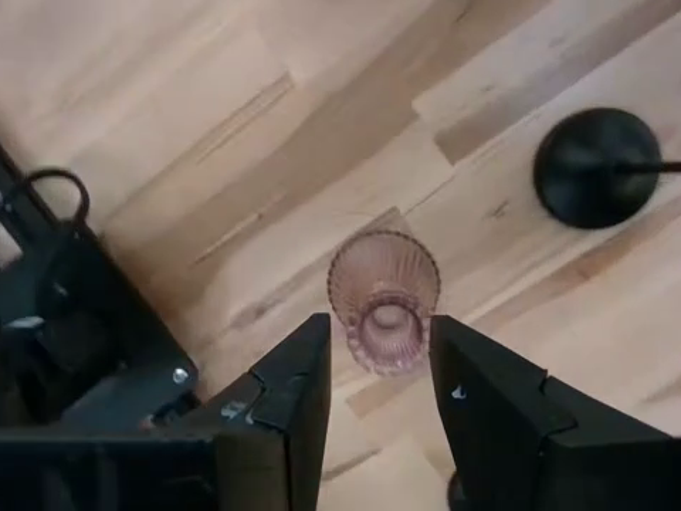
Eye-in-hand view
[INFO] the point at x=209, y=51 depth from viewpoint: 27.1 centimetres
[INFO] the point at x=117, y=34 depth from viewpoint: 26.9 centimetres
[INFO] the point at x=427, y=180 depth from viewpoint: 28.5 centimetres
[INFO] the point at x=97, y=239 depth from viewpoint: 29.2 centimetres
